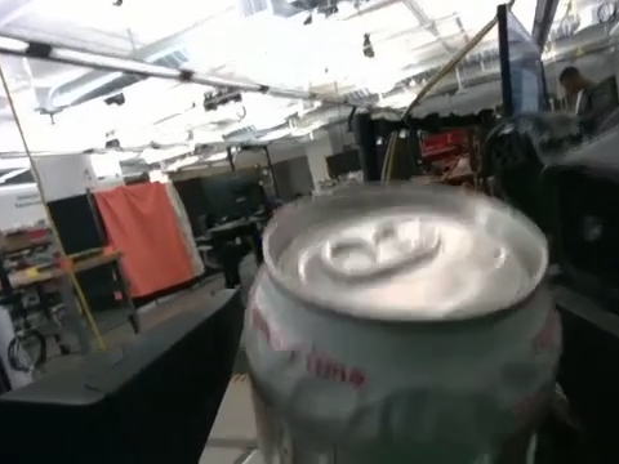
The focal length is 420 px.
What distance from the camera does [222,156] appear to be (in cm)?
553.9

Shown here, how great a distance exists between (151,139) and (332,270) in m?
5.889

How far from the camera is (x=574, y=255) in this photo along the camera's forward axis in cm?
13.3

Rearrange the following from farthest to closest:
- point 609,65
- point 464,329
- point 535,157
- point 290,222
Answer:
point 609,65
point 535,157
point 290,222
point 464,329

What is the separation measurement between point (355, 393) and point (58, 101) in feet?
18.497

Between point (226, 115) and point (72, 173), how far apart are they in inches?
74.36

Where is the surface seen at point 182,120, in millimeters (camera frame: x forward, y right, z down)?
(5456, -1583, -1406)

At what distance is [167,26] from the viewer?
12.717ft

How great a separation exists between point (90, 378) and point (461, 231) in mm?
66

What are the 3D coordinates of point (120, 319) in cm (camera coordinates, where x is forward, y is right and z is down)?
(432.9, -185.8, 86.5)

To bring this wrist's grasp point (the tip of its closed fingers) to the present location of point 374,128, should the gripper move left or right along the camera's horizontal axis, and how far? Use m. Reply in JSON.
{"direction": "right", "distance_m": 0.146}

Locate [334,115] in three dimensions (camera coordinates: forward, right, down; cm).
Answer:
(557.5, 34.7, -155.5)

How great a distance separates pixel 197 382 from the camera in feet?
0.275

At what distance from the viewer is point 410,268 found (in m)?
0.068

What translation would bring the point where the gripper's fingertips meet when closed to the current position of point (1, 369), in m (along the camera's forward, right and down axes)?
(2.821, -2.025, 0.882)

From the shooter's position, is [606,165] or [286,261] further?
[606,165]

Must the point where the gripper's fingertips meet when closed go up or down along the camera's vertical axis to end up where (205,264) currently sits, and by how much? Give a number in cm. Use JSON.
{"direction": "down", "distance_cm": 41.0}

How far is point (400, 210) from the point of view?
8.6cm

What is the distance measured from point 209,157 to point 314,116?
1457 millimetres

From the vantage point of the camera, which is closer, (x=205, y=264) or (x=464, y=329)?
(x=464, y=329)

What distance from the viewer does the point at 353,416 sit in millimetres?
60

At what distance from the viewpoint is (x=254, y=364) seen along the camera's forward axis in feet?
0.234

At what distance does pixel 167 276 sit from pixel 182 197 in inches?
38.88

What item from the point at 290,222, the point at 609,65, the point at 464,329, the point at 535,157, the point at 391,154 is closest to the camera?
the point at 464,329

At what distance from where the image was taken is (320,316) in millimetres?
62

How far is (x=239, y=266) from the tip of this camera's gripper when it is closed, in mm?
4488

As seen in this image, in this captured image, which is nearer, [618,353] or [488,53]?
[618,353]
